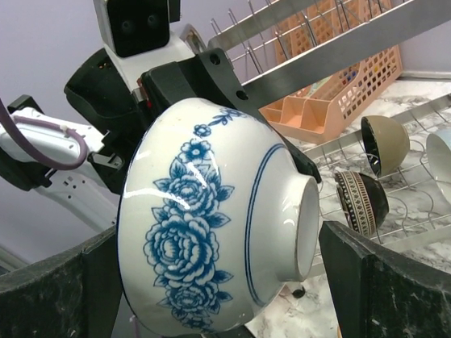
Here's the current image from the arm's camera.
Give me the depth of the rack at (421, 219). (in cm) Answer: 52.2 centimetres
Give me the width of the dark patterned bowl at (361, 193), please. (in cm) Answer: 6.7 centimetres
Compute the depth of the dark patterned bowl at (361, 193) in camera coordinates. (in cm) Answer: 45.7 centimetres
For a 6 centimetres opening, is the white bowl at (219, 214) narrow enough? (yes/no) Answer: no
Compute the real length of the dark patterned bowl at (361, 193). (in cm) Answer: 9.5 centimetres
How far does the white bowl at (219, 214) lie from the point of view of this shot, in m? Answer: 0.112 metres
